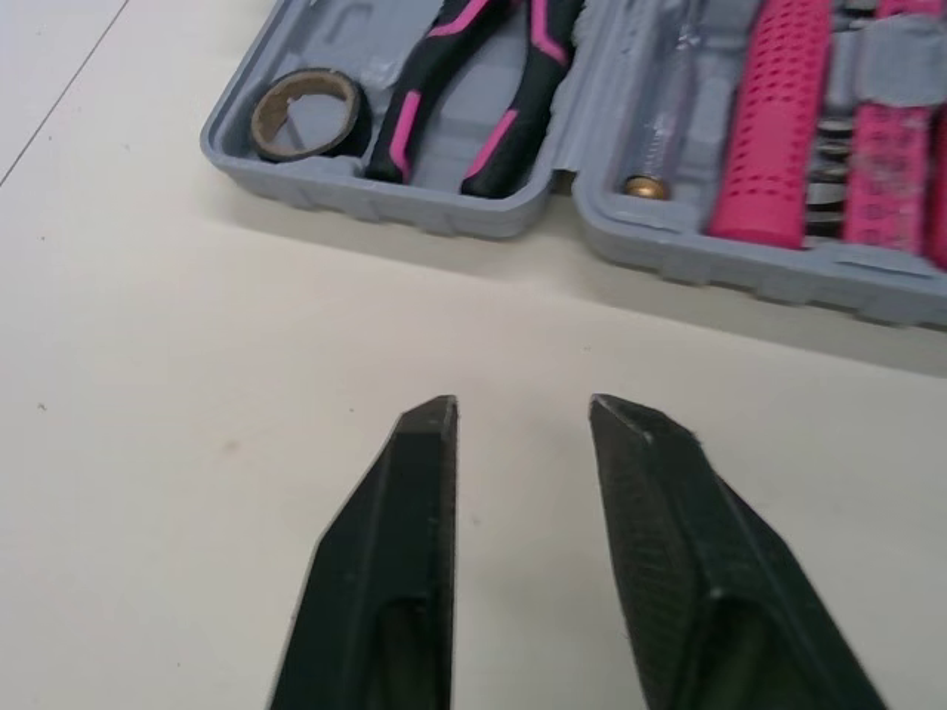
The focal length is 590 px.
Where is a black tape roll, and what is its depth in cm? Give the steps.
Location: (307, 82)
Edges: (252, 118), (368, 109)
Size in the image = √((368 − 252)² + (118 − 109)²) = 116 px
Actual size ≈ 4.0 cm
Depth = focal length × actual size ÷ size in the image = 590 × 4.0 ÷ 116 = 20.3 cm
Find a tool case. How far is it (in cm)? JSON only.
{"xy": [363, 37], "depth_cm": 20.6}
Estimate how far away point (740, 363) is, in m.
0.15
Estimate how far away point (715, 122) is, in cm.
16.7
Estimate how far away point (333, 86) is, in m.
0.20
